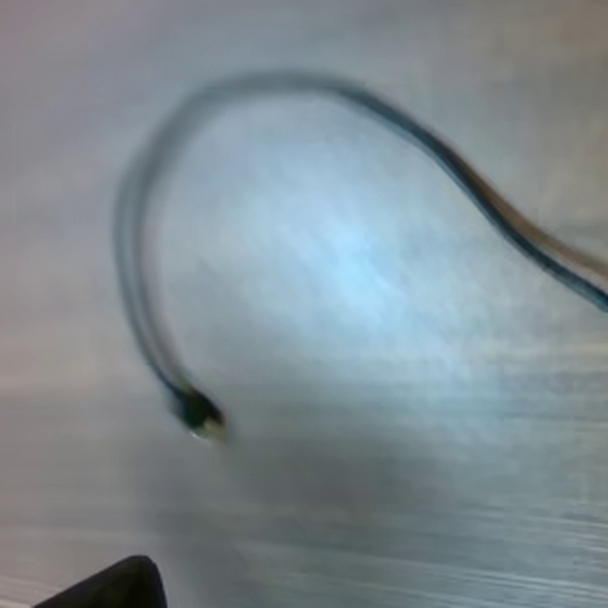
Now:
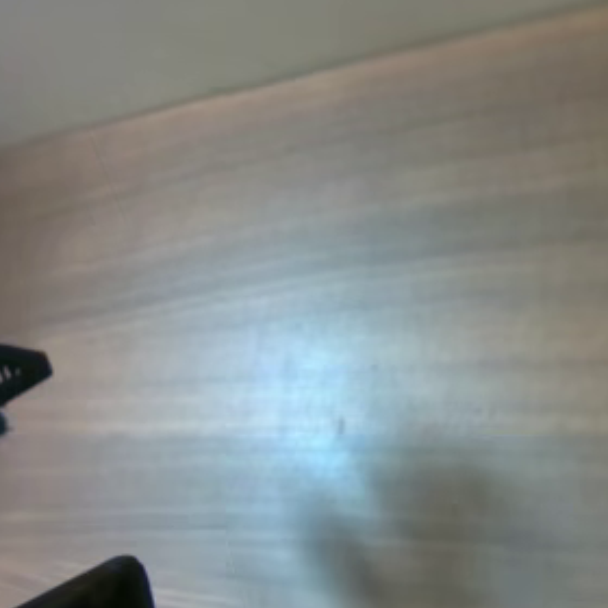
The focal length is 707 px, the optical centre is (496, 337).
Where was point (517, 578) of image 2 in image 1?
out of view
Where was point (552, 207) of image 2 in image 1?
out of view
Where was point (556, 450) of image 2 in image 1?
[501, 402]
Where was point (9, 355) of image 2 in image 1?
out of view
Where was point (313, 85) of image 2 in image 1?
out of view
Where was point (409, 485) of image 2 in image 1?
[286, 463]
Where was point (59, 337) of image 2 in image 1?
out of view
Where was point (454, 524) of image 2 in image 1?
[359, 526]
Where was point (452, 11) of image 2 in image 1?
out of view
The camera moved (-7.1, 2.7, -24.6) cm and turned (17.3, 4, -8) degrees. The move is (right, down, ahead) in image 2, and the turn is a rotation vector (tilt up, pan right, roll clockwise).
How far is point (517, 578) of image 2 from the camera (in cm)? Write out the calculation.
In image 1: out of view, so can't triangulate
Depth by eye: about 49.6 cm
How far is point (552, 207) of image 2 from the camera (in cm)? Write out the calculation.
In image 1: out of view, so can't triangulate
Depth by eye: about 57.9 cm
